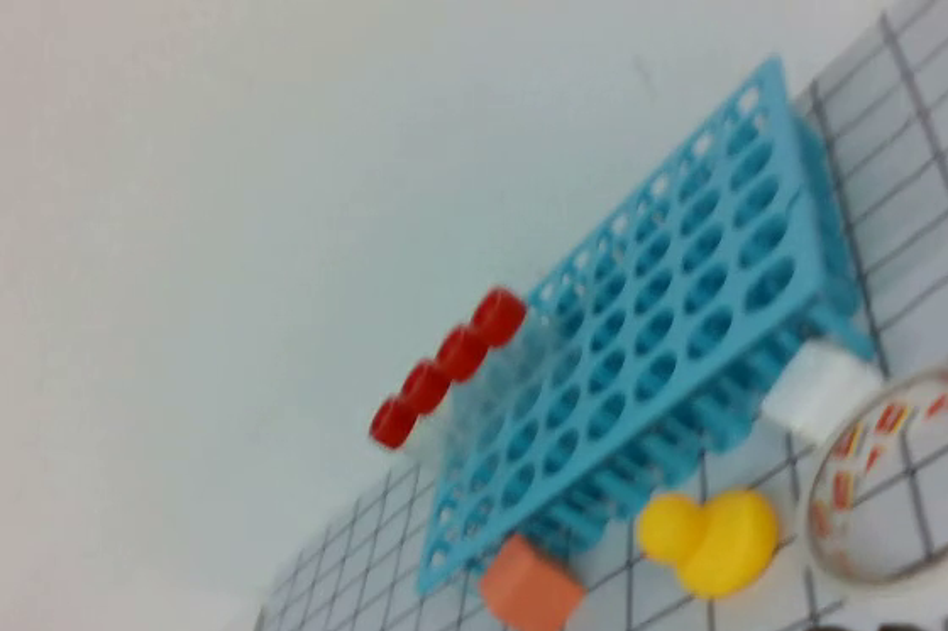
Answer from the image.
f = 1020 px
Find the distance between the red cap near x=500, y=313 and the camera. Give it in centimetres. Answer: Maybe 53.1 centimetres.
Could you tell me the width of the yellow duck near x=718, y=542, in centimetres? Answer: Close to 5.2 centimetres.
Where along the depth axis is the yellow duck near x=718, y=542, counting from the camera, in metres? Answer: 0.406 metres.
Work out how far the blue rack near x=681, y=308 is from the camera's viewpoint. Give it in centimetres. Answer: 46.6 centimetres or so.
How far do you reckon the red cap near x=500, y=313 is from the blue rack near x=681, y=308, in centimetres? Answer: Close to 10.2 centimetres.
